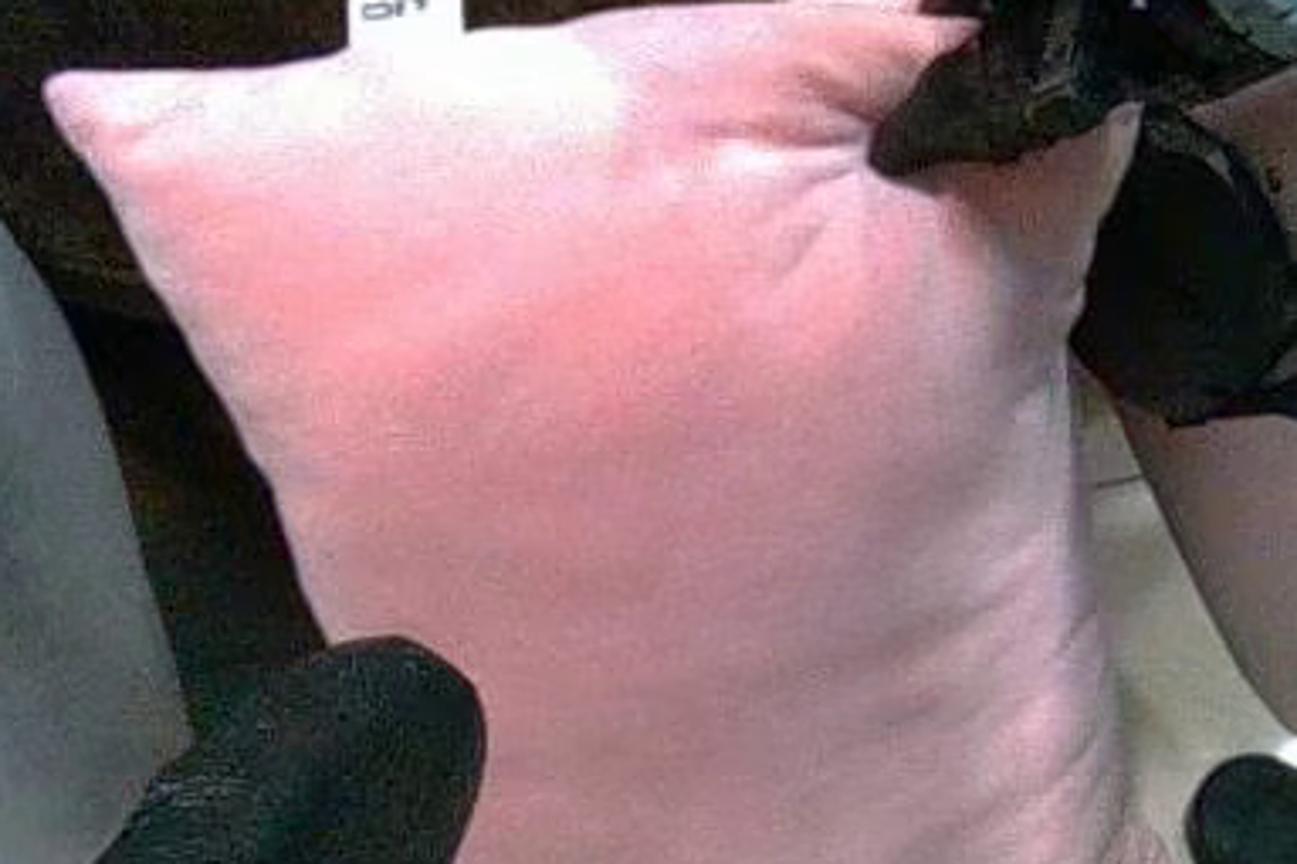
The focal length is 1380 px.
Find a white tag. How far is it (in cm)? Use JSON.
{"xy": [408, 11], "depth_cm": 32.9}
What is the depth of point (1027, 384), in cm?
35.3
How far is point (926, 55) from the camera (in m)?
0.31
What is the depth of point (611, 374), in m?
0.33
